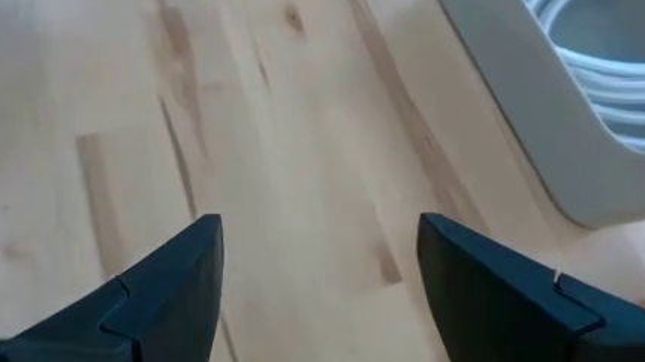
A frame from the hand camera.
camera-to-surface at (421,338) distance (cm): 23.1
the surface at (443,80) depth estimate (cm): 28.2
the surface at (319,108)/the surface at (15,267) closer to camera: surface at (15,267)
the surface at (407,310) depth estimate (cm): 23.4
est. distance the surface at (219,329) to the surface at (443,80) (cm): 18.2
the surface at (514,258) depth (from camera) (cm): 8.9
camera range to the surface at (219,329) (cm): 21.1
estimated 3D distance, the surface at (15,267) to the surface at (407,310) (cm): 17.5
